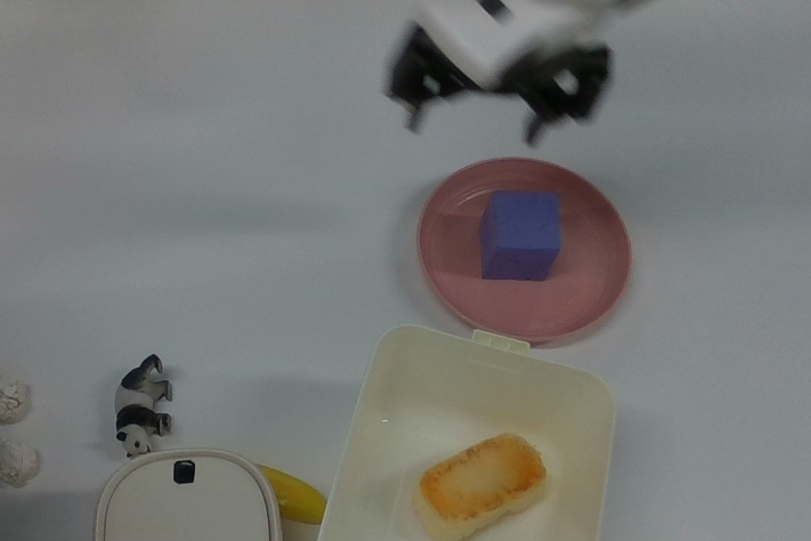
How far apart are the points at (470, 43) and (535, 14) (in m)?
0.04
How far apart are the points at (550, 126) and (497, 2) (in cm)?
20.2
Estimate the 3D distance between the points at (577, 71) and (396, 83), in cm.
12.5
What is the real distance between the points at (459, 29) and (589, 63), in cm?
15.7
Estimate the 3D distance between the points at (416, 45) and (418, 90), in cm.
5.4
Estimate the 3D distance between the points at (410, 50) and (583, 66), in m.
0.12
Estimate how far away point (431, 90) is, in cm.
73.1
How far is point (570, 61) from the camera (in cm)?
69.9
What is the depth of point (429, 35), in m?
0.69
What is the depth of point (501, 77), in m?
0.67
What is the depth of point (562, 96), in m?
0.75
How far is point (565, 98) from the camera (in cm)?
74.6
